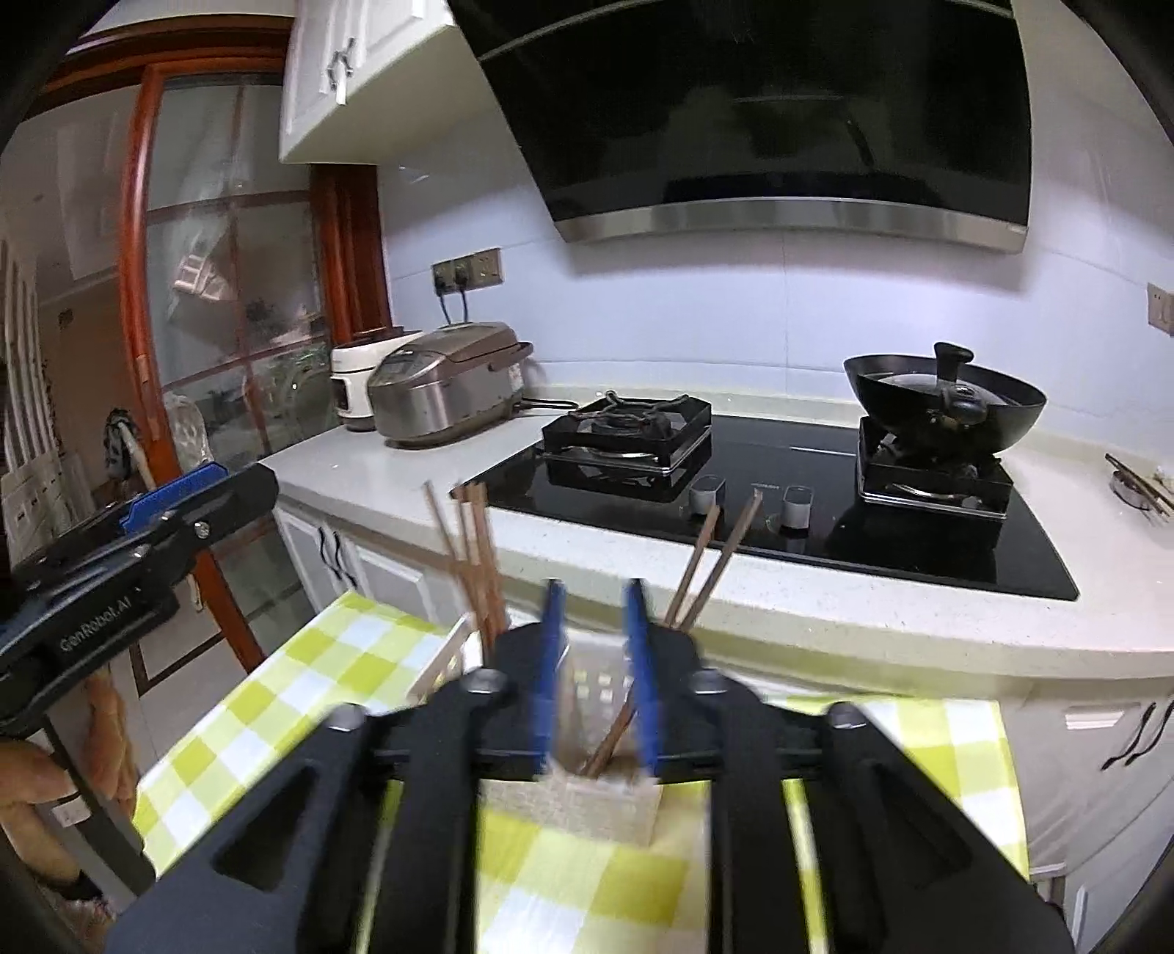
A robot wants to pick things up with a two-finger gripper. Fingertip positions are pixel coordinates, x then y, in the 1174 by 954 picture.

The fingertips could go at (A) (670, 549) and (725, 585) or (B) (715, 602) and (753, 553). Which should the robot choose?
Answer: A

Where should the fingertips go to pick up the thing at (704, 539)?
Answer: [[680, 556], [713, 578]]

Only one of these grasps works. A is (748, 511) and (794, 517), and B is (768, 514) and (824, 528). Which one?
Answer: B

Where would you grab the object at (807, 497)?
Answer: [[771, 519], [818, 524]]

